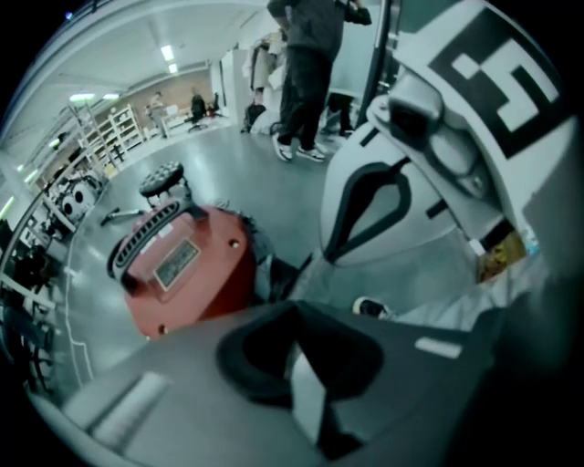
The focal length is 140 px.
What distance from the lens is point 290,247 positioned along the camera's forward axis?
2.084ft

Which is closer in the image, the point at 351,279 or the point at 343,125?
the point at 351,279

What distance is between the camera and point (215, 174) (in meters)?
1.003

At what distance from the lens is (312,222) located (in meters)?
0.733

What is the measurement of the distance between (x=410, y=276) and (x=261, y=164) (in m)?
1.309

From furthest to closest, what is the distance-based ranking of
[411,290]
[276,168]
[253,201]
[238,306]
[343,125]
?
[343,125], [276,168], [253,201], [411,290], [238,306]

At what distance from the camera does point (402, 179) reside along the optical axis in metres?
0.068

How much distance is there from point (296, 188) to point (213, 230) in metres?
0.818

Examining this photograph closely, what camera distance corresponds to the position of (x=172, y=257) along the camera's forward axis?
0.130 meters

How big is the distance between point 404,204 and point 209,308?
17.0cm

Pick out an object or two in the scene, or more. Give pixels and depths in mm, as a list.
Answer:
- red vacuum cleaner [186,273]: 120 mm

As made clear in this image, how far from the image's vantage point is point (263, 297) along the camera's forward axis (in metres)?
0.165

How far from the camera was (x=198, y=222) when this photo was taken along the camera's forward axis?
0.538ft

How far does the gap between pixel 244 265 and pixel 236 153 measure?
1.495 m

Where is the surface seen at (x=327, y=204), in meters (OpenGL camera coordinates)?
(0.028, 0.023, -0.108)

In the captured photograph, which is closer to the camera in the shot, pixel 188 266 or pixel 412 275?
pixel 188 266

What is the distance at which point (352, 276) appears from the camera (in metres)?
0.573

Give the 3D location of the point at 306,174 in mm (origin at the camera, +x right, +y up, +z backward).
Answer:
(109, 457, -1016)
